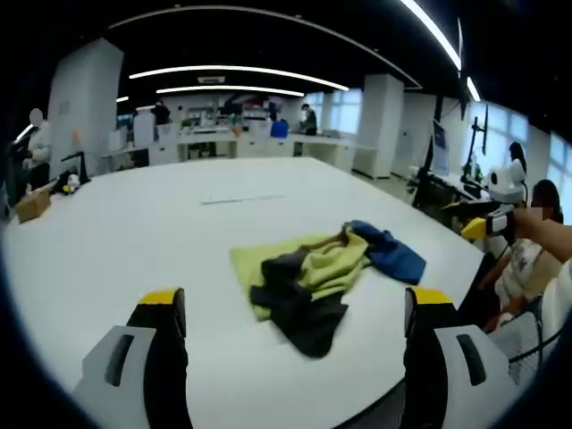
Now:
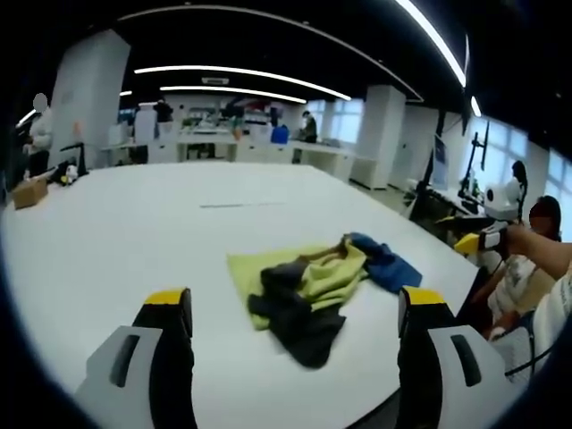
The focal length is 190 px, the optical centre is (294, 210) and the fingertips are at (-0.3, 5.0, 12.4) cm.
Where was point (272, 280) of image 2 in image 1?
[273, 271]
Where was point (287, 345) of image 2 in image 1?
[288, 335]
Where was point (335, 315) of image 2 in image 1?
[337, 304]
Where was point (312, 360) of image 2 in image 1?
[314, 350]
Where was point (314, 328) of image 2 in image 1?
[315, 317]
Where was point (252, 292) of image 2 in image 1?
[253, 284]
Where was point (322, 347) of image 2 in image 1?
[323, 336]
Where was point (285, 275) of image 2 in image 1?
[285, 265]
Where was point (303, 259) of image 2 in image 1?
[304, 249]
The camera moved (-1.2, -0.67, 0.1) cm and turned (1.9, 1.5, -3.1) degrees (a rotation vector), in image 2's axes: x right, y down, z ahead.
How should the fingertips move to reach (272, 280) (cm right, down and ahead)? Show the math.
Match in image 1: (273, 271)
Lens distortion: small
Without the rotation = (273, 271) rotated by (-1.9, -1.5, 3.1) degrees = (264, 277)
Parallax in x = 264 - 272 = -8 px, too small to triangulate
Depth by eye: about 26.3 cm
Right of the camera: about -3.1 cm
Down from the camera: about 10.1 cm
From the fingertips = (right, down, depth) - fingertips = (-3.1, 10.1, 26.3) - (-0.3, 5.0, 12.4) = (-2.8, 5.1, 13.9) cm
Between the fingers? no
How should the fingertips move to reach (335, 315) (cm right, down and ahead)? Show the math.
Match in image 1: (337, 304)
Lens distortion: too large to triangulate
Depth by eye: about 24.0 cm
Right of the camera: about 6.0 cm
Down from the camera: about 15.2 cm
From the fingertips = (right, down, depth) - fingertips = (6.0, 15.2, 24.0) - (-0.3, 5.0, 12.4) = (6.3, 10.2, 11.6) cm
Between the fingers? no
